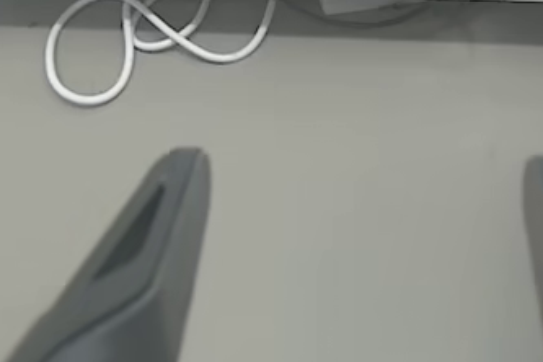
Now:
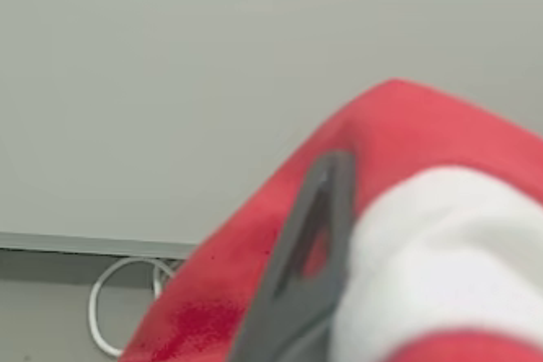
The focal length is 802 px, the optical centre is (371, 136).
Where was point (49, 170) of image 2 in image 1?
out of view
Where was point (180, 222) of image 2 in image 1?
out of view
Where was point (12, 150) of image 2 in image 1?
out of view
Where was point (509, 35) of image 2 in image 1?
out of view
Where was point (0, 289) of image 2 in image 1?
out of view
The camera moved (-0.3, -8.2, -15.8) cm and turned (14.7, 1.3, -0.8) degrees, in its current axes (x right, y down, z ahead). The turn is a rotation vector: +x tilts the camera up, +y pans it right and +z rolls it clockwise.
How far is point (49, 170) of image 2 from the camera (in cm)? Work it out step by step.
Same point in image 1: out of view, so can't triangulate
Estimated depth ~ 81.1 cm
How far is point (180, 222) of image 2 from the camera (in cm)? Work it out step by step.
Same point in image 1: out of view, so can't triangulate
Estimated depth ~ 83.0 cm
